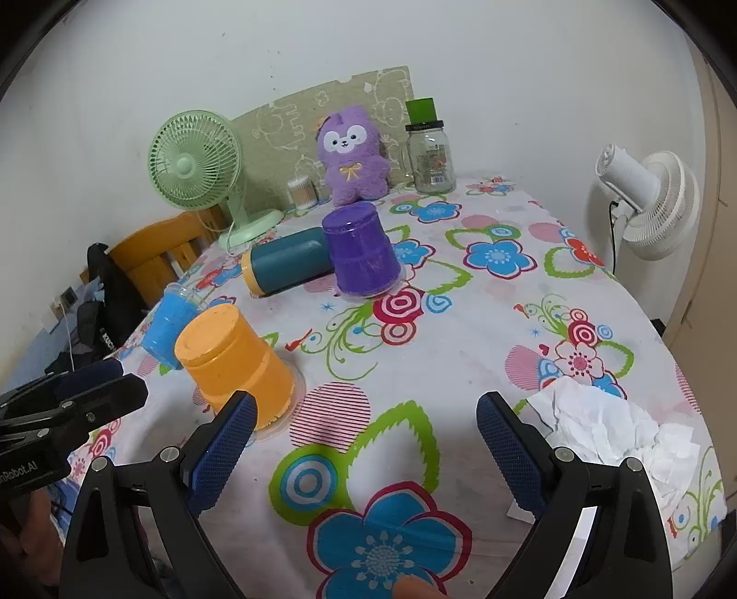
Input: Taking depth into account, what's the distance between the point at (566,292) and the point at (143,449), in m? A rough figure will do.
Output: 0.42 m
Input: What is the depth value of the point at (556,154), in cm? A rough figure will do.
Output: 50 cm
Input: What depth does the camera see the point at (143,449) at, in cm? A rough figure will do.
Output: 19 cm
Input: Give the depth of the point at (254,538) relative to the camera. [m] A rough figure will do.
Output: 0.12 m
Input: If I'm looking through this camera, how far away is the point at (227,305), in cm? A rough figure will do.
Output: 17 cm
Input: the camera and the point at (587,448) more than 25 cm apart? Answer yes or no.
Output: no
